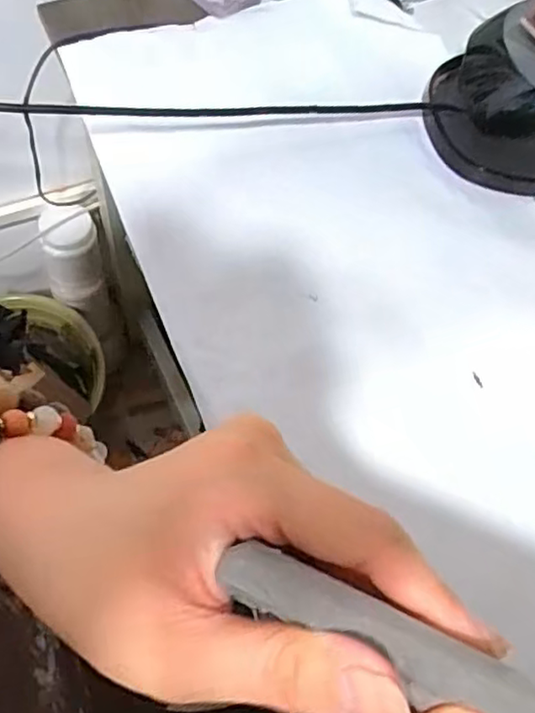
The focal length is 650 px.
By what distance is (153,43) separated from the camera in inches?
23.01

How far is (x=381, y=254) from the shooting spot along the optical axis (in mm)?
519

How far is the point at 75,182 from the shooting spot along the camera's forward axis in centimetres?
85.6

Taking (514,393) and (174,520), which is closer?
(174,520)

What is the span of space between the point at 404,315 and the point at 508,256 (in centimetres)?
10.6

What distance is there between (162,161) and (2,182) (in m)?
0.38

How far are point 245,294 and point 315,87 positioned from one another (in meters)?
0.29

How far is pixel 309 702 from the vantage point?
161 mm

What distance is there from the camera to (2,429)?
25.6 cm

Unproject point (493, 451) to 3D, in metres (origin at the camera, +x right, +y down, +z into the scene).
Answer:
(0.156, 0.065, 0.465)

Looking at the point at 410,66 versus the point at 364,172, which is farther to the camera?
the point at 410,66

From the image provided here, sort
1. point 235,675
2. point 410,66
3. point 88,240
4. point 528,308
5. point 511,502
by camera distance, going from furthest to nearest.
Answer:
point 88,240 → point 410,66 → point 528,308 → point 511,502 → point 235,675

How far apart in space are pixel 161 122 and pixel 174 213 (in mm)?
85

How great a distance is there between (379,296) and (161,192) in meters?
0.20

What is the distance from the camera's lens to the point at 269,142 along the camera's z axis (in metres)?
0.56

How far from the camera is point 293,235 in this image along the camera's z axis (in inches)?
20.56

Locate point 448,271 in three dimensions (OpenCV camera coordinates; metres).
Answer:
(0.143, -0.068, 0.512)

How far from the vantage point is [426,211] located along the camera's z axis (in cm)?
53.6

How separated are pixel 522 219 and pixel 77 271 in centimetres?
60.6

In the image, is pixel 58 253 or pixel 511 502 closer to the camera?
pixel 511 502

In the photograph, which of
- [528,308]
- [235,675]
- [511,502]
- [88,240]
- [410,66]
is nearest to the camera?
[235,675]

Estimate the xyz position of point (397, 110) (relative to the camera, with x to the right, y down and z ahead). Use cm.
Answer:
(11.4, -21.6, 55.4)

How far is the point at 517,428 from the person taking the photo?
1.557 feet
